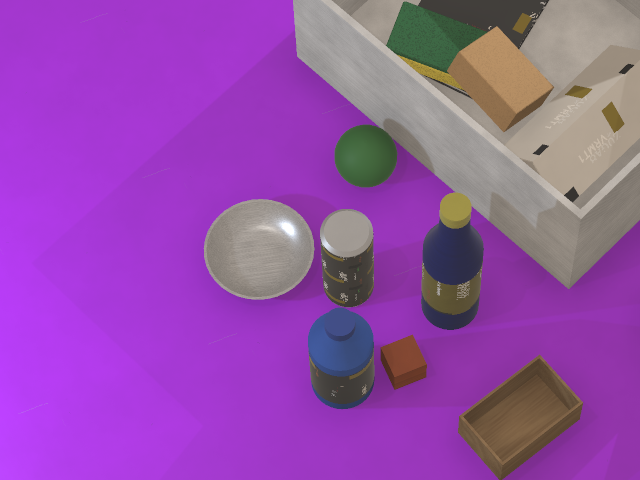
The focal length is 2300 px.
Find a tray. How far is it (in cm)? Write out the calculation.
Position in the image: (520, 417)
Opposite edges: (475, 451), (564, 382)
Size in pixels = √((564 − 475)² + (451 − 382)²) = 113 px
True size ≈ 11.3 cm
Distance from the camera = focal length × true size ÷ size in pixels = 2300 × 11.3 ÷ 113 = 230.0 cm
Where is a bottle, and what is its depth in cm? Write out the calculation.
Position in the image: (341, 358)
Opposite edges: (309, 358), (373, 358)
Size in pixels = 373 − 309 = 64 px
True size ≈ 6.3 cm
Distance from the camera = focal length × true size ÷ size in pixels = 2300 × 6.3 ÷ 64 = 226.4 cm
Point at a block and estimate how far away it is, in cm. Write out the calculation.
Position in the image: (403, 362)
Opposite edges: (395, 341), (412, 382)
Size in pixels = √((412 − 395)² + (382 − 341)²) = 44 px
True size ≈ 4.7 cm
Distance from the camera = focal length × true size ÷ size in pixels = 2300 × 4.7 ÷ 44 = 245.7 cm
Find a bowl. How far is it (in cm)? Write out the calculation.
Position in the image: (259, 249)
Opposite edges: (204, 249), (313, 249)
Size in pixels = 313 − 204 = 109 px
True size ≈ 11.4 cm
Distance from the camera = focal length × true size ÷ size in pixels = 2300 × 11.4 ÷ 109 = 240.6 cm
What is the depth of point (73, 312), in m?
2.398
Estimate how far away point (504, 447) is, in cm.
231.9
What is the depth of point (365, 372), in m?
2.280
